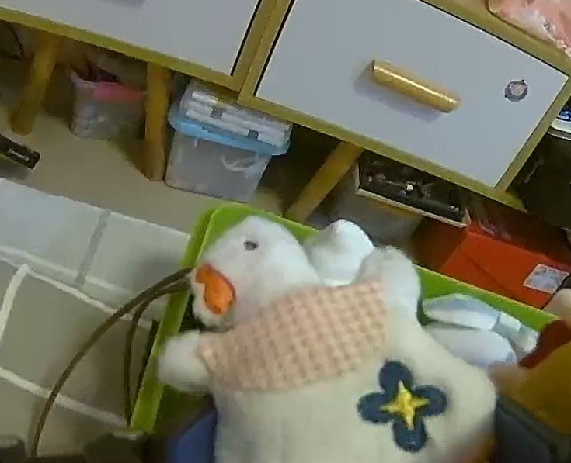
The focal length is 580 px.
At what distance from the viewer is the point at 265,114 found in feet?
2.545

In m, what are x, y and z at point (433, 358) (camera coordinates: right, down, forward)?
(0.034, 0.030, 0.129)

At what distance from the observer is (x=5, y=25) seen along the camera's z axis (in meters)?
0.905

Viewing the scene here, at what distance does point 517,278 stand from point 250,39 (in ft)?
1.844

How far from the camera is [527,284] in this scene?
89.6 cm

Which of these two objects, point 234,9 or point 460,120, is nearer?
point 234,9

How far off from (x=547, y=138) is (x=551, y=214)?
0.368 ft

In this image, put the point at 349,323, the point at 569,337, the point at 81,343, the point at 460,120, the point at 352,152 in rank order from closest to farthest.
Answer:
the point at 349,323
the point at 569,337
the point at 81,343
the point at 460,120
the point at 352,152

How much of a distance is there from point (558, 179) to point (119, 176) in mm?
633

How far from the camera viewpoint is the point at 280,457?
11.8 cm

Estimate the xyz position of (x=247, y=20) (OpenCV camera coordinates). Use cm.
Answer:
(-5.1, -25.6, 67.3)

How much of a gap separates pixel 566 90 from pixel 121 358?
0.668 meters

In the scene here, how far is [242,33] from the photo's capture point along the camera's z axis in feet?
2.249

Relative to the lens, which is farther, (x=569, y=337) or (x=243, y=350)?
(x=569, y=337)

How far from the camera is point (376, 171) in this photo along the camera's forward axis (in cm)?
82.7

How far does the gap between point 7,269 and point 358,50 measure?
544 millimetres

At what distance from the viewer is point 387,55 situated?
2.258 ft

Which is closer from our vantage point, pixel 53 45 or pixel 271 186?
pixel 53 45

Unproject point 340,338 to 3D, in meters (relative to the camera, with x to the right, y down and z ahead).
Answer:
(0.012, 0.025, 0.131)

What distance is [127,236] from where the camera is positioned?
1.010ft

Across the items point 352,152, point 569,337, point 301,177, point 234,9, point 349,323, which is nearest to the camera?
point 349,323

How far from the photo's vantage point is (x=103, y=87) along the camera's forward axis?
2.677ft

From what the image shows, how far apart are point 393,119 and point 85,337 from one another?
1.898 ft
